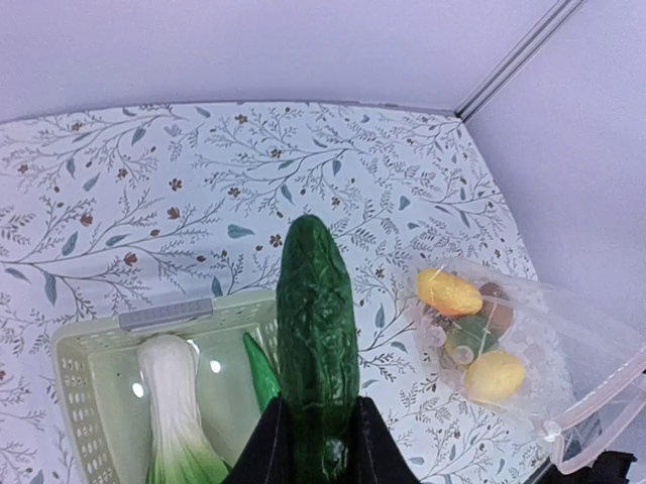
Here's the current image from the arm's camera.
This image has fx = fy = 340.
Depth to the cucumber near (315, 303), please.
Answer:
It's 80 mm away.
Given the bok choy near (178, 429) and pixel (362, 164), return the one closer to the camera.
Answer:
the bok choy near (178, 429)
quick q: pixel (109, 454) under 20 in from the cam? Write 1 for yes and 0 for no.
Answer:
1
